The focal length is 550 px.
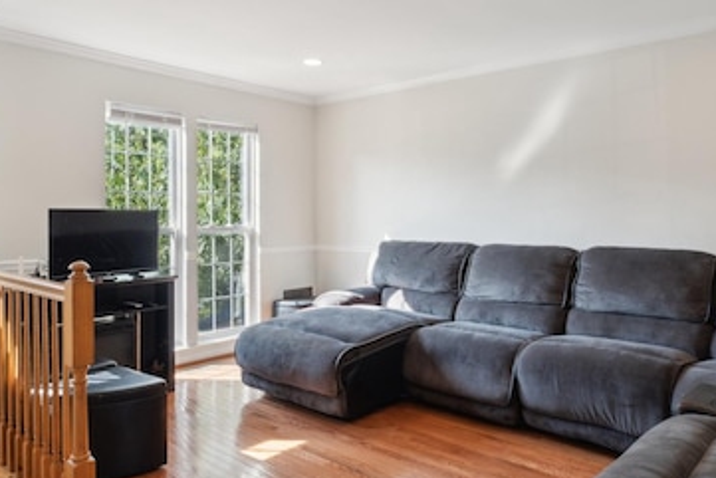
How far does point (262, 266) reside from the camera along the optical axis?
5.35 metres

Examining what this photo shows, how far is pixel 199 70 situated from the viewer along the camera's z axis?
467 centimetres

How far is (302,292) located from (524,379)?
295cm

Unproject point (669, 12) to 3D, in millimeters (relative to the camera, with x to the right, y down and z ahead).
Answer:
(1926, -1397, 3225)

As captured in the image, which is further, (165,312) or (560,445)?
(165,312)

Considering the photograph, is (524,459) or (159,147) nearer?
(524,459)

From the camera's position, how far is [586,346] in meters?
3.04

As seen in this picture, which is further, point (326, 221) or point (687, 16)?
point (326, 221)

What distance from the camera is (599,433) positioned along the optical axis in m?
2.90

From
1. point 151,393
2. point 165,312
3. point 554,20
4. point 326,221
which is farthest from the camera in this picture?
point 326,221

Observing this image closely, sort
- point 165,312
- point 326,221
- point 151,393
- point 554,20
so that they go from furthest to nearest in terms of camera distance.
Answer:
1. point 326,221
2. point 165,312
3. point 554,20
4. point 151,393

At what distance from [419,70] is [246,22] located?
5.65ft

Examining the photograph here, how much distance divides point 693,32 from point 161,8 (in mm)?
3354

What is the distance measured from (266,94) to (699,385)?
169 inches

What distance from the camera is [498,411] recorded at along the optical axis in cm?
328

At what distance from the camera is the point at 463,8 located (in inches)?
126

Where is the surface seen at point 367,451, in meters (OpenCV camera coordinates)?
(0.06, 1.15, 3.02)

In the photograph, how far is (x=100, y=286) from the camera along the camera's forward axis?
3814 millimetres

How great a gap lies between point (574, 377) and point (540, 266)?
105 centimetres

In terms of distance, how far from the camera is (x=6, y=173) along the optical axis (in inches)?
148

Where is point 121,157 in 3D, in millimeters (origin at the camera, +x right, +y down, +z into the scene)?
(-1843, -649, 4382)

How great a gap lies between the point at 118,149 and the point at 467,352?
3066 millimetres

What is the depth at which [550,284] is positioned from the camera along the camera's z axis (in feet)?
12.2
